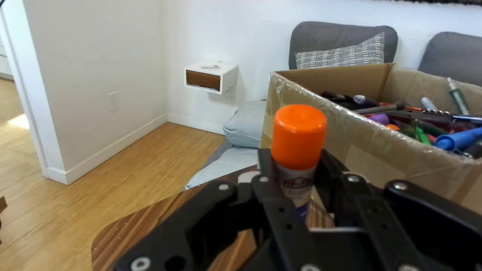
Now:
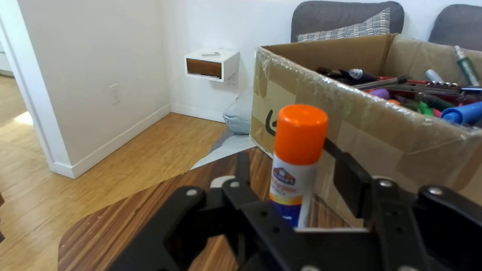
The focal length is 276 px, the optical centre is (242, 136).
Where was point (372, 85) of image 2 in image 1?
[373, 110]
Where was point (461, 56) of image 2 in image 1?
[452, 87]
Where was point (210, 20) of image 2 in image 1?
[211, 34]
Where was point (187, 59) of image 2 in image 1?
[187, 71]
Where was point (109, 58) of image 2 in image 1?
[110, 66]
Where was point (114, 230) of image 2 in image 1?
[141, 235]
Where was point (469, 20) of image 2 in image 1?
[458, 47]
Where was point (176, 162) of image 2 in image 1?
[171, 172]
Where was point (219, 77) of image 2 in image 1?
[217, 90]
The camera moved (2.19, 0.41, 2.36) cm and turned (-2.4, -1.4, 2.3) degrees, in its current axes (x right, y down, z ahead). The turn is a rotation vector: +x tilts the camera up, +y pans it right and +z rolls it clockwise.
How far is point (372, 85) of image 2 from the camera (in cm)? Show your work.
In image 1: (373, 110)
Lens distortion: small
Without the rotation = (373, 110) rotated by (2.4, 1.4, -2.3) degrees = (381, 92)
Disparity in x = 381 − 372 = 9 px, too small to triangulate
Depth ≈ 30.1 cm
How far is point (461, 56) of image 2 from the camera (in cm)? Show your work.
In image 1: (452, 87)
Lens distortion: small
Without the rotation = (452, 87) rotated by (2.4, 1.4, -2.3) degrees = (462, 65)
Disparity in y = 65 − 56 = 9 px, too small to triangulate
Depth ≈ 33.1 cm
